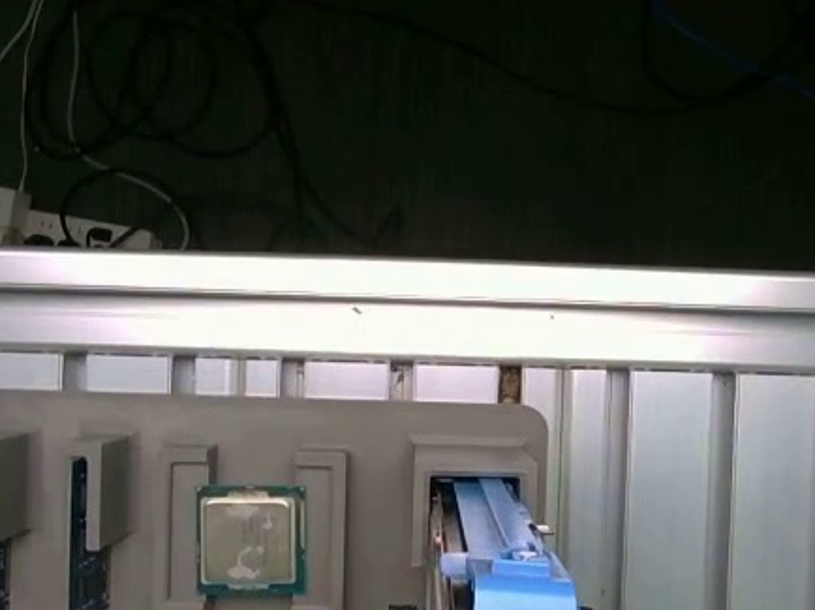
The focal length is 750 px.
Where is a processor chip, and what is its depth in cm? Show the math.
Position in the image: (250, 524)
Edges: (250, 487), (250, 594)
Span in pixels = 594 - 487 = 107 px
Real span ≈ 3.7 cm
Distance = focal length × real span / span in pixels = 750 × 3.7 / 107 = 25.9 cm
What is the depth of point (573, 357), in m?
0.27
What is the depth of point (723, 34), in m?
1.10
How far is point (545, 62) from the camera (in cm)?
109.7
